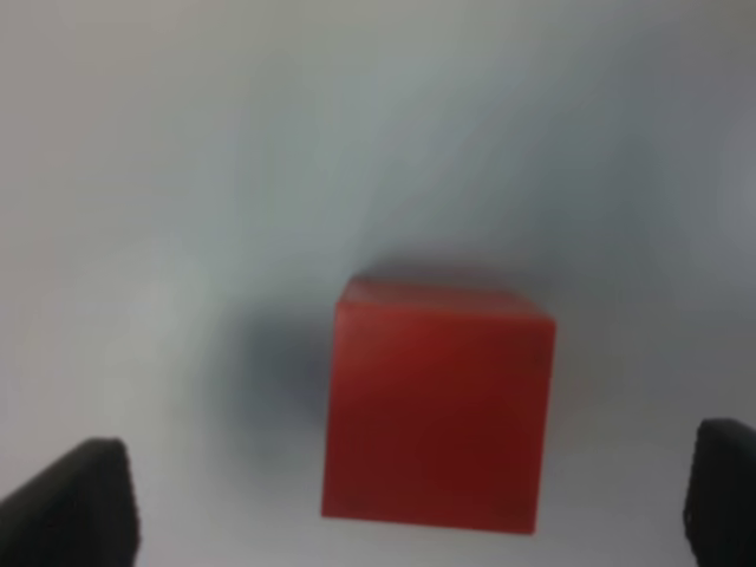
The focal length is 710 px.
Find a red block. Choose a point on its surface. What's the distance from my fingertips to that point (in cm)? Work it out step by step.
Where the fingertips would meet: at (403, 470), depth ≈ 12.0 cm
Red block: at (437, 403), depth ≈ 13.2 cm
Forward = object depth - fingertip depth = 13.2 - 12.0 = 1.2 cm
Right of the fingertips ≈ 0.7 cm
Down from the fingertips ≈ -0.9 cm
Distance = √(forward² + right² + down²) = √(1.2² + 0.7² + (-0.9)²) = 1.7 cm
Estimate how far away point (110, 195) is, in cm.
17.0
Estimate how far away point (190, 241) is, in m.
0.170
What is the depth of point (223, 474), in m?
0.175
